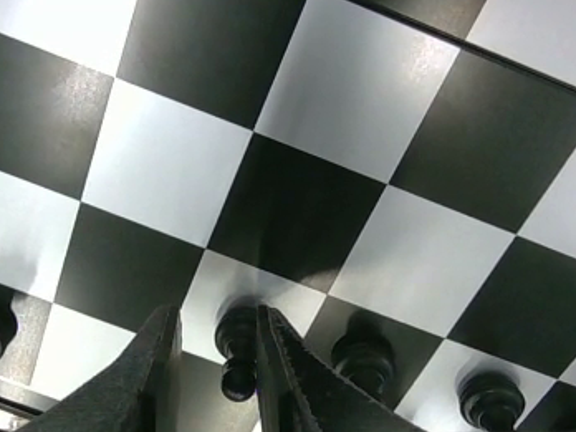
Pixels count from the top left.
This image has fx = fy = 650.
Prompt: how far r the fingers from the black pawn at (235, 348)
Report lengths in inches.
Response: Looks like 0.6 in.

